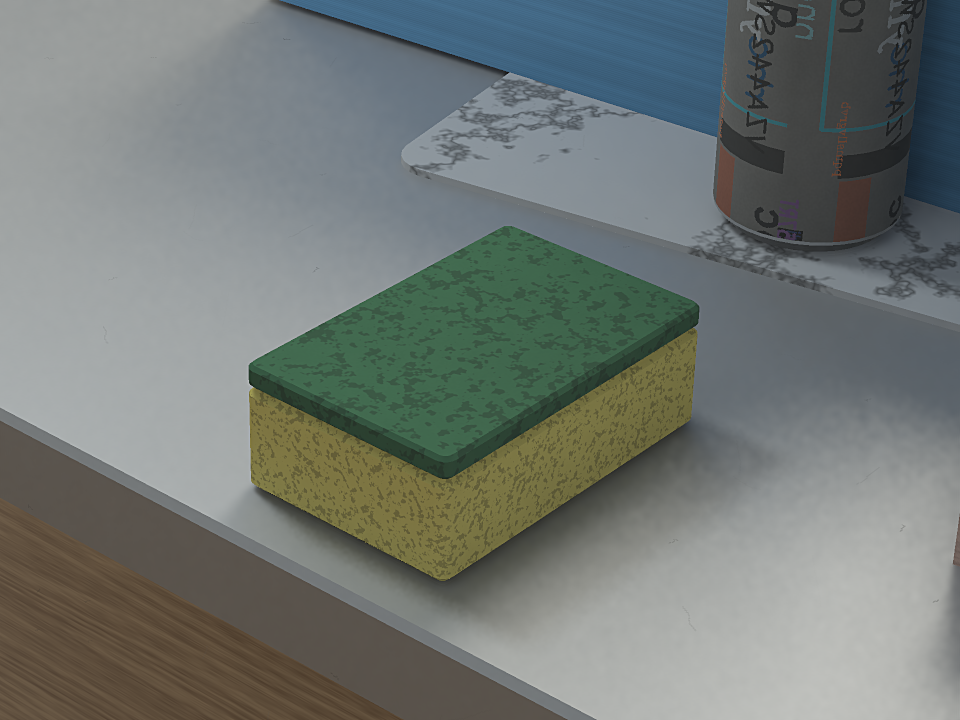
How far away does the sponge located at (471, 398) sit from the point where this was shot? About 60.5 centimetres
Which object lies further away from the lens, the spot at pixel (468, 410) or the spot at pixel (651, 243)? The spot at pixel (651, 243)
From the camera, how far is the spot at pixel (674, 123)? About 80.5 centimetres
